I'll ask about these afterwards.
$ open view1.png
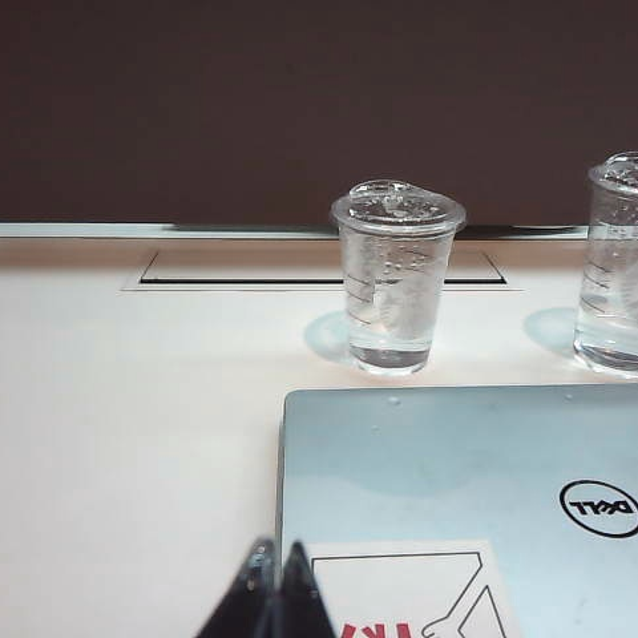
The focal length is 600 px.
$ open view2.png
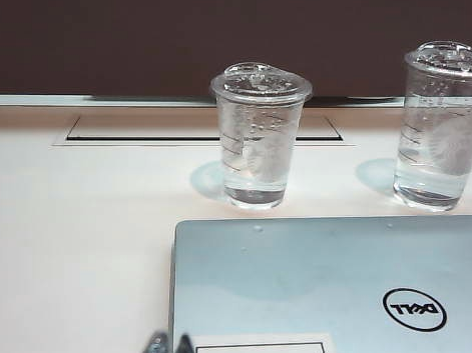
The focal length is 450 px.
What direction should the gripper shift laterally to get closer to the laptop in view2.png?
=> right
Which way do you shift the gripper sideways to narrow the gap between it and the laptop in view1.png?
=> right
